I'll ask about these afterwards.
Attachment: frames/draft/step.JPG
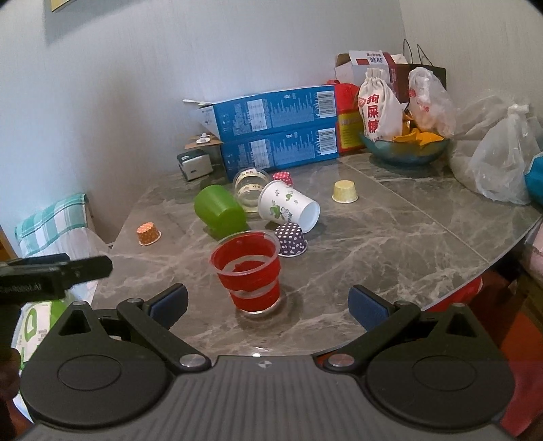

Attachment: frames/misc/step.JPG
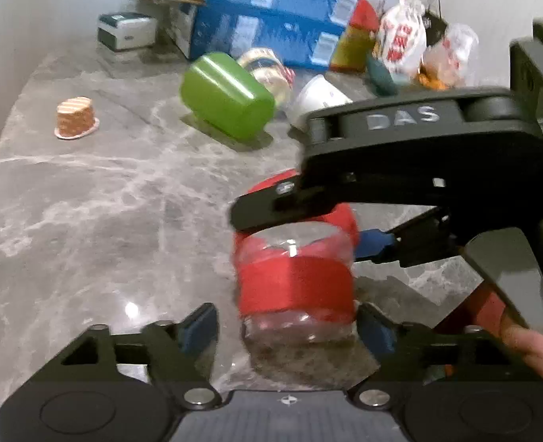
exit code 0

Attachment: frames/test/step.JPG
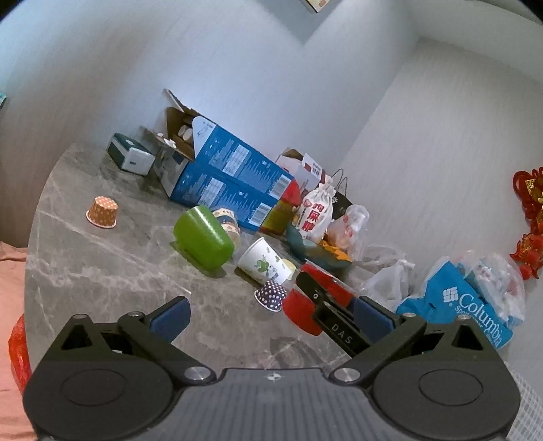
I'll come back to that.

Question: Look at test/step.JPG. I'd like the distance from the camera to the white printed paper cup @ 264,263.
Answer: 0.411 m

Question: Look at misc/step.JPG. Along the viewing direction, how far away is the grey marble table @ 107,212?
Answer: 0.190 m

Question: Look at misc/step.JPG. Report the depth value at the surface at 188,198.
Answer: 0.219 m

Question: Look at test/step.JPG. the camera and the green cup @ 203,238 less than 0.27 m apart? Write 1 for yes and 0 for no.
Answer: 0

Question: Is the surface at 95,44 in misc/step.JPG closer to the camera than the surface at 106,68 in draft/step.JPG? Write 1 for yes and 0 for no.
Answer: 1

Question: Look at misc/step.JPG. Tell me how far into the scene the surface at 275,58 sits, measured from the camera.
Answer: 0.330 m

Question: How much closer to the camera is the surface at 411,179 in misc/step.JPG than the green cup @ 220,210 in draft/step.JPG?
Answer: 0.299 m

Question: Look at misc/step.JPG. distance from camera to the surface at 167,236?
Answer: 0.190 m

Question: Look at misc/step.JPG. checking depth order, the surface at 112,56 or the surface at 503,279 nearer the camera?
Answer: the surface at 503,279

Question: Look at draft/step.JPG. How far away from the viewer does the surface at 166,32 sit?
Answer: 0.597 m

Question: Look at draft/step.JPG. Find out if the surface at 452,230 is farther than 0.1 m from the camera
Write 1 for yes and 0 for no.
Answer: 1

